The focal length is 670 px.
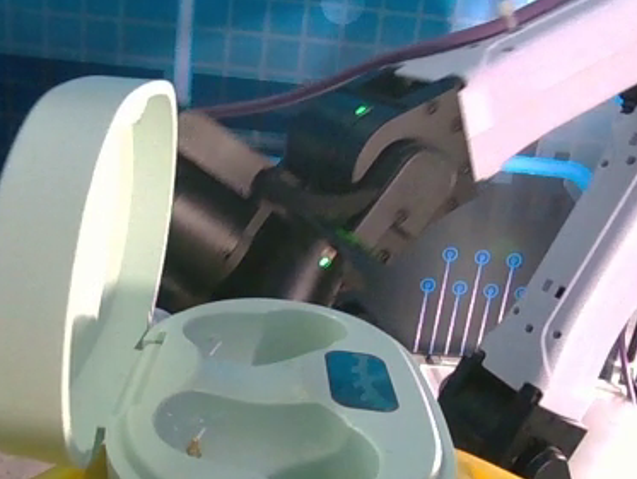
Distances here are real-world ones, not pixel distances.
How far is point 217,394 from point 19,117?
67.6 centimetres

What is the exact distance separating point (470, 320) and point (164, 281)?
0.57m

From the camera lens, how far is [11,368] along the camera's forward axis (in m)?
0.06

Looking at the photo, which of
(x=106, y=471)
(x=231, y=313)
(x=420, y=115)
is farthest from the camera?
(x=420, y=115)

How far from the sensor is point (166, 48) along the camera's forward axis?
65.8 cm

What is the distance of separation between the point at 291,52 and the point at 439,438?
24.82 inches

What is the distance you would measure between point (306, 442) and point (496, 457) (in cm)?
36.7

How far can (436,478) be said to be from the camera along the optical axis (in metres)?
0.07

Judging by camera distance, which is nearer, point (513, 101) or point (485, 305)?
point (513, 101)

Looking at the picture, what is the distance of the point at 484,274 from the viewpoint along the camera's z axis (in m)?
0.76

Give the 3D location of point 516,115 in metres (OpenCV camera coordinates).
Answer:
(0.094, -0.059, 0.325)

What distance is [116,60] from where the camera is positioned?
0.66m

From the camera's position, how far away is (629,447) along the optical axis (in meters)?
0.66

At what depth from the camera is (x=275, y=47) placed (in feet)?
2.19

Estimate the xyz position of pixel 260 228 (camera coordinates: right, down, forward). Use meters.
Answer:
(-0.025, -0.005, 0.285)

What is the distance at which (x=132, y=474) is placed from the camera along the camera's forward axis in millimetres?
65

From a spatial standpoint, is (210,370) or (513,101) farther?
(513,101)

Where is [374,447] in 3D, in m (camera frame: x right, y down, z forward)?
(0.006, 0.022, 0.072)

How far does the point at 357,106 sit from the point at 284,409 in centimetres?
24.7

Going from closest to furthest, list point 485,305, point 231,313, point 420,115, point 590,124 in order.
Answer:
1. point 231,313
2. point 420,115
3. point 590,124
4. point 485,305

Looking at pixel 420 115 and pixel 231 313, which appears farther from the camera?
pixel 420 115

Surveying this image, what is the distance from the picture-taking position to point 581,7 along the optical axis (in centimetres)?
34.3
